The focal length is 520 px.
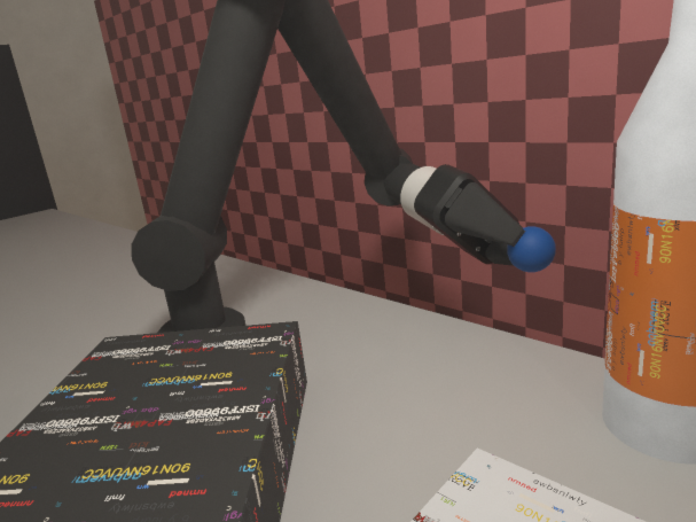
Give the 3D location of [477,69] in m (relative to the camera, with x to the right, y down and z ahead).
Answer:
(0.172, -0.255, 0.680)

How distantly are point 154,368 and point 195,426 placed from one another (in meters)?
0.09

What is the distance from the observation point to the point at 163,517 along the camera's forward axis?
0.24 metres

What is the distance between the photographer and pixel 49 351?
0.55 m

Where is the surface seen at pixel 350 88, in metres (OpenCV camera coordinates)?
(0.002, -0.162, 0.481)

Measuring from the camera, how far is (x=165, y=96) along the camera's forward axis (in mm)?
1264

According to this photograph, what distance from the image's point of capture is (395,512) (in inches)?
11.80

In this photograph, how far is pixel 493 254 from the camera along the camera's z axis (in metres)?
0.50

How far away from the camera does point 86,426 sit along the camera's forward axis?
312 millimetres

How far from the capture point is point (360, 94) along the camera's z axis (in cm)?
49.4

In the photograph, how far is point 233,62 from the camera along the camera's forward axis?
0.39 m

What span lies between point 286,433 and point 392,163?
0.35m

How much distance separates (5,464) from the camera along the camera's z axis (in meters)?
0.29

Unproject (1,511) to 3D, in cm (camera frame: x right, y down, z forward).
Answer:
(-16.8, 12.1, 25.3)
